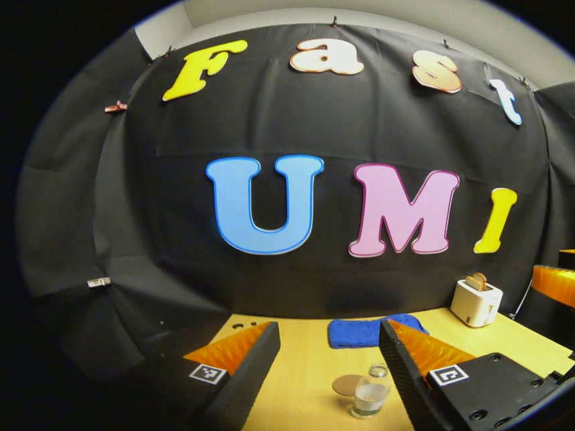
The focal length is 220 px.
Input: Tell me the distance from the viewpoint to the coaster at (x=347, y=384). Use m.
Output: 0.375
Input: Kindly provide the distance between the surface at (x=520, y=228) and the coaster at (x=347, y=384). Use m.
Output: 0.963
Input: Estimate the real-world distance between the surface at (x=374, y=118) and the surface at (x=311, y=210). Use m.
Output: 0.359
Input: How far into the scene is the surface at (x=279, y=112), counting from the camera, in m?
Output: 0.555
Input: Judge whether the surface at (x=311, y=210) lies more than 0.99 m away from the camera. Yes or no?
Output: no
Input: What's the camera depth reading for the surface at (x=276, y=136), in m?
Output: 0.564
